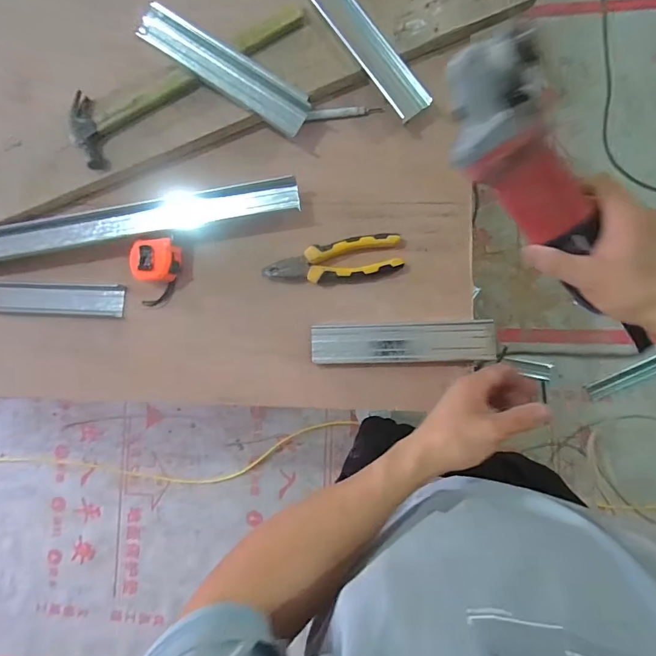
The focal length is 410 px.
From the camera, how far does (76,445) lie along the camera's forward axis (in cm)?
140.4

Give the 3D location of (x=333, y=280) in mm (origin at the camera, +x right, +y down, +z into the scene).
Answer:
(8, -66, 560)

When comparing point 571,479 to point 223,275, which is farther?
point 571,479

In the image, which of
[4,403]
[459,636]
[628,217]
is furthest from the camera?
[4,403]

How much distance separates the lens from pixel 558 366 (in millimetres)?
1223

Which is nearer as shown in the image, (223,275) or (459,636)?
(459,636)

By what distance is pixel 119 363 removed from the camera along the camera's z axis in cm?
62.8

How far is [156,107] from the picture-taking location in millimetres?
589

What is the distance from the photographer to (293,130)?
0.558 meters

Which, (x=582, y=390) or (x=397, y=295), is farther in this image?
(x=582, y=390)

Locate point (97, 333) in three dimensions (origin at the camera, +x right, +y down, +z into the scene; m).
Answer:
(-0.349, 0.007, 0.624)

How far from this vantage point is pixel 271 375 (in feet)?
1.929

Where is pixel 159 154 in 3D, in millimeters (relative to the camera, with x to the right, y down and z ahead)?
(-240, -249, 580)

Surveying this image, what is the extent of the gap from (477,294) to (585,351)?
1.111 feet

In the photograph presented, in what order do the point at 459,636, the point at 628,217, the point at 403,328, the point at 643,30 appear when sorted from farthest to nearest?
1. the point at 643,30
2. the point at 403,328
3. the point at 628,217
4. the point at 459,636

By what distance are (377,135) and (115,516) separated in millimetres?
1413

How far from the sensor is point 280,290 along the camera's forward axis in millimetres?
580

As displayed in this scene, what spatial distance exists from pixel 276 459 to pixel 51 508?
78.0cm

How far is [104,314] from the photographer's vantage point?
2.013 feet

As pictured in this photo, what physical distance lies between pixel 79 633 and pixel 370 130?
1733mm

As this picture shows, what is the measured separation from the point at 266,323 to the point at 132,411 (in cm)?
102.1

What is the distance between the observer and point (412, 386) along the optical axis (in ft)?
1.872

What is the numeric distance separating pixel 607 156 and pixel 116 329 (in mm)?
1389
